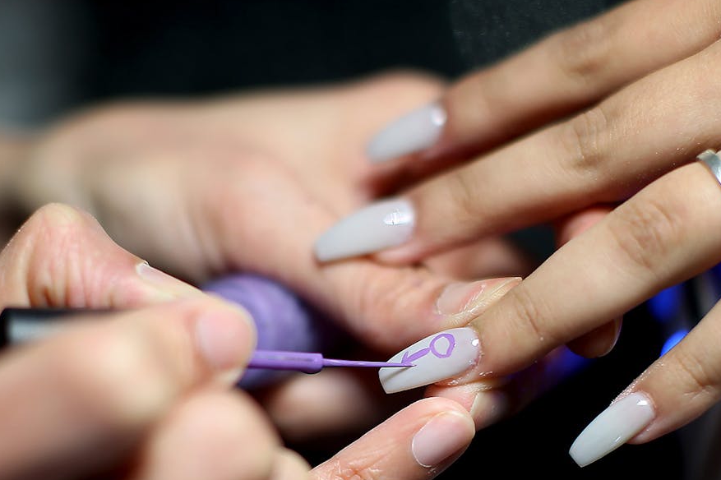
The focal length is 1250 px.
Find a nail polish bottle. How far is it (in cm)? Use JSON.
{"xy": [276, 320], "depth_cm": 29.0}
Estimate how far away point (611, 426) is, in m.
0.26
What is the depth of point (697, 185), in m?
0.25
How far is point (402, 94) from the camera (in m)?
0.35
